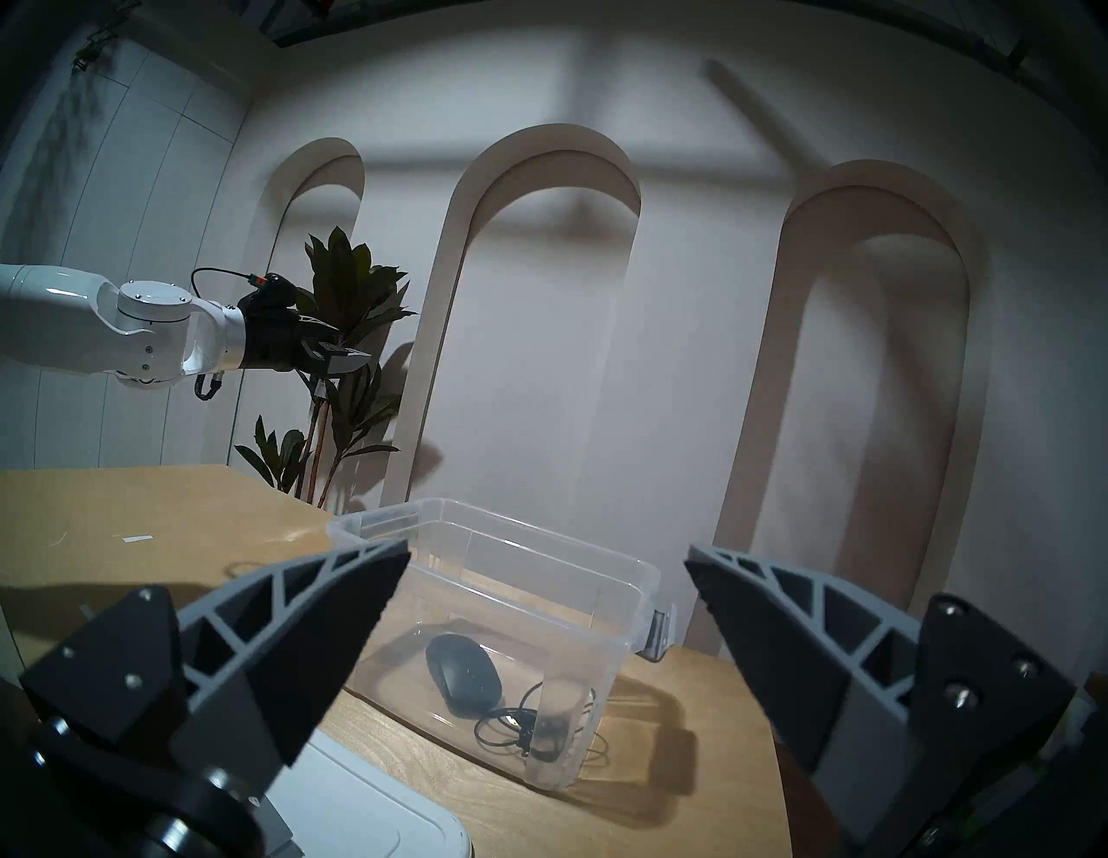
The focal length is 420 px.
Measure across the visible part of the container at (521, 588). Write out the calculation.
Actual size ≈ 23.4 cm
Edges: (436, 739), (507, 518)
Apparent size = √((507 - 436)² + (739 - 518)²) = 232 px
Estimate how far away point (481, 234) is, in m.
1.869
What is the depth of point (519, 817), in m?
0.272
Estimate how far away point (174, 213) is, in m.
1.960
